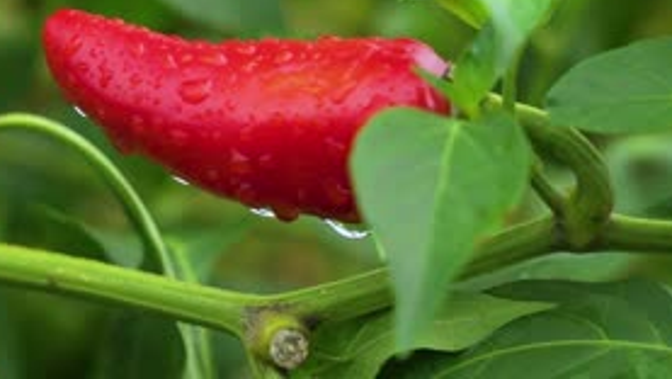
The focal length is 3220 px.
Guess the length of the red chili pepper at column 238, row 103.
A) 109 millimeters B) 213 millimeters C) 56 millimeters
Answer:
C) 56 millimeters
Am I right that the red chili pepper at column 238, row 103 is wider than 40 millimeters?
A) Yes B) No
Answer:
B) No
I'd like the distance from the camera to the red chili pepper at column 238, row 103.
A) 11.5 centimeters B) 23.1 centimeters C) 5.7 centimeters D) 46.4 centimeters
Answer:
D) 46.4 centimeters
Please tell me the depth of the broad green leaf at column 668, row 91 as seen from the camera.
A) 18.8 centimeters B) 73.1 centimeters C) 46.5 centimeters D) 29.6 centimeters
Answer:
C) 46.5 centimeters
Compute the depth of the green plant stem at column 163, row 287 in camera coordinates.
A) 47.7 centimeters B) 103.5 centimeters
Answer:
A) 47.7 centimeters
